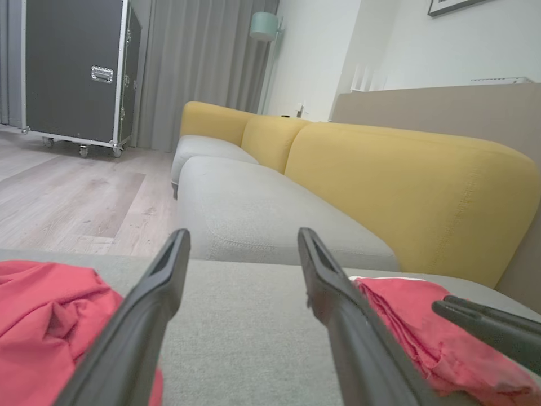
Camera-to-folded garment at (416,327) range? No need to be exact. 0.3 meters.
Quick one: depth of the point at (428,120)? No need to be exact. 1.2 meters.
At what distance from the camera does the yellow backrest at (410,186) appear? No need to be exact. 0.9 meters.
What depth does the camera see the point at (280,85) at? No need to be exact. 2.9 meters.
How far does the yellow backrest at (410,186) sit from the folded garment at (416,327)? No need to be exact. 0.7 meters.
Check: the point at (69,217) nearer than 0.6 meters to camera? No.
